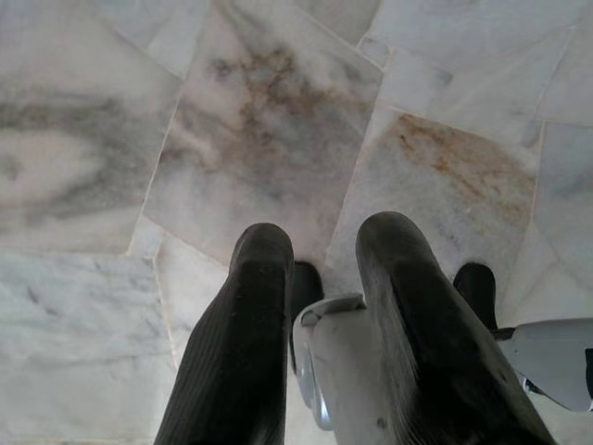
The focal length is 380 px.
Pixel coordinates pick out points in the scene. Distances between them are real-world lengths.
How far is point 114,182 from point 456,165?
57.4cm

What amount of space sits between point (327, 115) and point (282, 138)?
8.5cm

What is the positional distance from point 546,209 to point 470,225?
13.8 centimetres

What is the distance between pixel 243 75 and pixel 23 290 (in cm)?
51.0

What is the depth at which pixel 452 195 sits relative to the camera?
25.27 inches

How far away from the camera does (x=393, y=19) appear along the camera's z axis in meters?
0.630

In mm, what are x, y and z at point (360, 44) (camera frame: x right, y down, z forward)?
(101, -298, 629)

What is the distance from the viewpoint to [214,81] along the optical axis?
619 mm

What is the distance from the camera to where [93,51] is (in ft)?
2.008

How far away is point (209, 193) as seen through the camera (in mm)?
623

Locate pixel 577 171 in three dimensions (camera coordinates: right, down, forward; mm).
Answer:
(481, -90, 651)

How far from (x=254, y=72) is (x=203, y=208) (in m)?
0.240

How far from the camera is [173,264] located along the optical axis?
2.051ft

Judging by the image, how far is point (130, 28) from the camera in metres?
0.613

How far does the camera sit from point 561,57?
0.647 metres

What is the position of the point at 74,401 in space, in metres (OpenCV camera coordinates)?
(-0.381, 0.301, 0.629)

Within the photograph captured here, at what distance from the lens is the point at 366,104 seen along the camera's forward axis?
0.631 meters

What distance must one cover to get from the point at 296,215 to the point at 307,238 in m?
0.043
